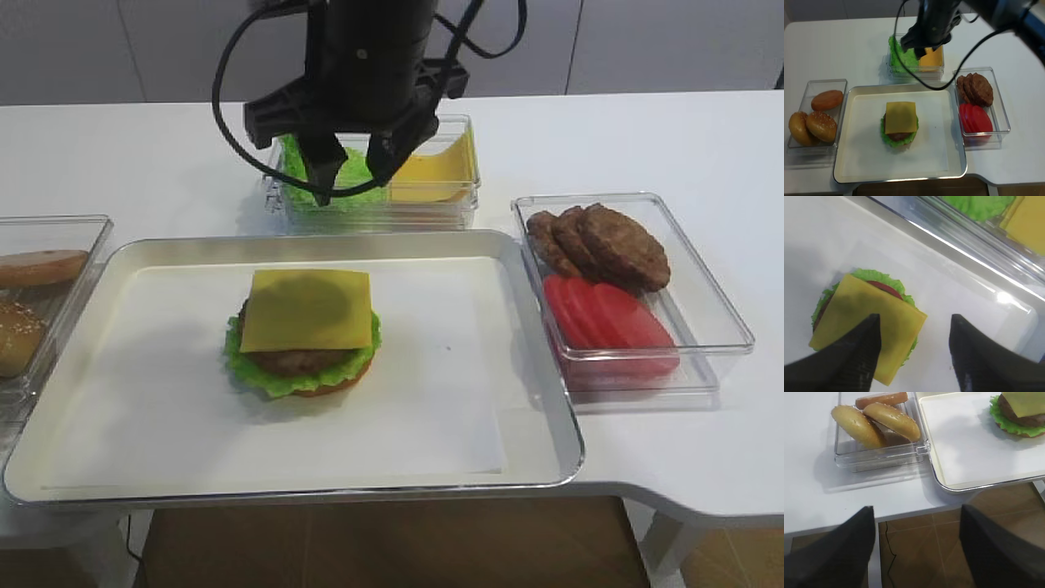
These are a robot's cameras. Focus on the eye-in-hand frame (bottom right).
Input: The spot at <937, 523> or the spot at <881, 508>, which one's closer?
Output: spot at <881, 508>
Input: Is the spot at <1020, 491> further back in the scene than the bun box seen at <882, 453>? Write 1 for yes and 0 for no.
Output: 1
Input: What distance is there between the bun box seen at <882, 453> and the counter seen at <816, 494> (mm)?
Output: 125
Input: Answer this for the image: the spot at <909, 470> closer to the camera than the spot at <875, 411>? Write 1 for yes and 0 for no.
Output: 0
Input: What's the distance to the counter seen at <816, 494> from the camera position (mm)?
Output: 319
